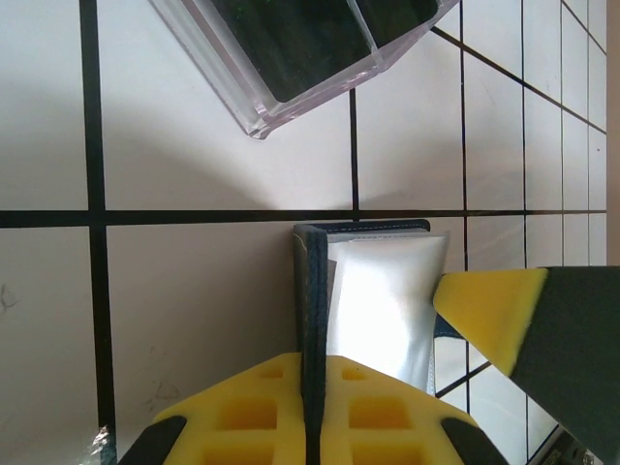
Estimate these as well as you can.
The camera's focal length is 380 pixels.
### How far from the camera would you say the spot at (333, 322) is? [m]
0.14m

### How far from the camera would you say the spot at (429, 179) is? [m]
0.20m

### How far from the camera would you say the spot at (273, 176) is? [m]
0.13m

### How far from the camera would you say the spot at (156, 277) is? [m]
0.11m

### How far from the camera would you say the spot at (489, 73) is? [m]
0.25m

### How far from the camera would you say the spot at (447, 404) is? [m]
0.07m

